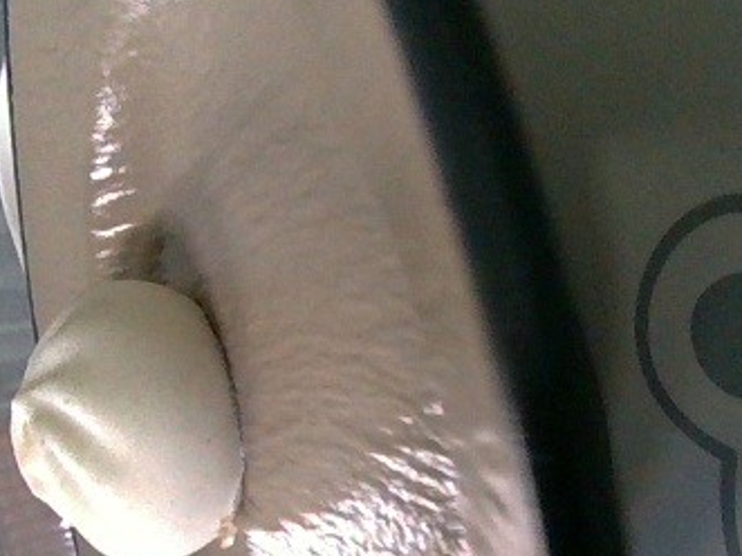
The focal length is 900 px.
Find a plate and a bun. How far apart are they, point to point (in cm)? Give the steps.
Plate: pixel (323, 299), depth: about 12.7 cm
Bun: pixel (131, 424), depth: about 15.1 cm
Difference in the image plane: about 3.9 cm
Depth difference = 15.1 - 12.7 = 2.4 cm
Total distance = sqrt(difference in the image plane^2 + depth difference^2) = sqrt(3.9^2 + 2.4^2) = 4.6 cm
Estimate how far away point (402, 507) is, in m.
0.120
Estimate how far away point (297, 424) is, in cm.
14.1
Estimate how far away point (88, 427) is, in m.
0.151
